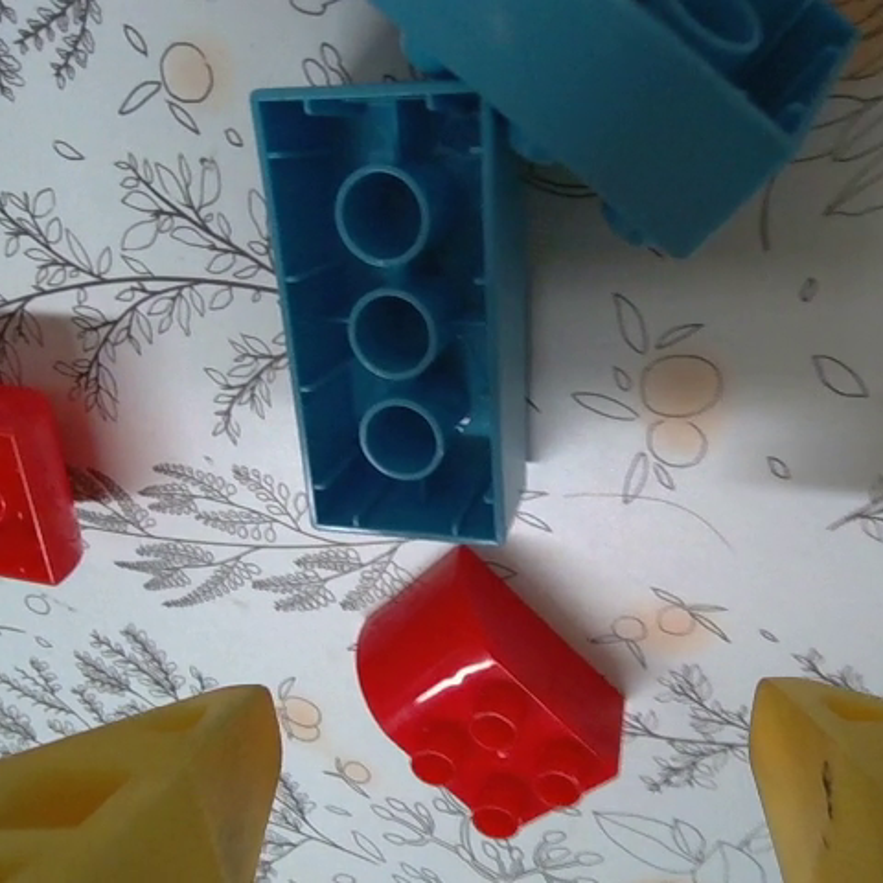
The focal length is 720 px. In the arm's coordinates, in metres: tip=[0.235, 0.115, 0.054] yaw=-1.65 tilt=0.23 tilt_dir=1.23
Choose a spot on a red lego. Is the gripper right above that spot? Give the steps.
Red lego: at (492, 707)
Where the gripper would land: (564, 545)
Offset right in the image ≈ -0.009 m
Offset up in the image ≈ -0.022 m
Image right, in the arm's axes = (cos(yaw), sin(yaw)) = (cos(-1.65), sin(-1.65)) = (-0.079, -0.997)
Image up, in the arm's axes = (-sin(yaw), cos(yaw)) = (0.997, -0.079)
Move = offset right · image right + offset up · image up = -0.009 · (-0.079, -0.997) + (-0.022) · (0.997, -0.079) = (-0.021, 0.011) m
New position = tip + move = (0.235, 0.115) + (-0.021, 0.011) = (0.214, 0.126) m
Length of the move = √((-0.021)² + 0.011²) = 0.024 m
Lined up (within 0.02 m)? 0.024 ≥ 0.02, so no
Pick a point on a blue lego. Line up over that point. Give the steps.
Blue lego: at (648, 94)
Where the gripper would land: (564, 545)
Offset right in the image ≈ 0.013 m
Offset up in the image ≈ 0.073 m
Image right, in the arm's axes = (cos(yaw), sin(yaw)) = (cos(-1.65), sin(-1.65)) = (-0.079, -0.997)
Image up, in the arm's axes = (-sin(yaw), cos(yaw)) = (0.997, -0.079)
Move = offset right · image right + offset up · image up = 0.013 · (-0.079, -0.997) + 0.073 · (0.997, -0.079) = (0.072, -0.019) m
New position = tip + move = (0.235, 0.115) + (0.072, -0.019) = (0.307, 0.096) m
Length of the move = √(0.072² + (-0.019)²) = 0.074 m
Lined up to begin with (within 0.02 m)? 0.074 ≥ 0.02, so no
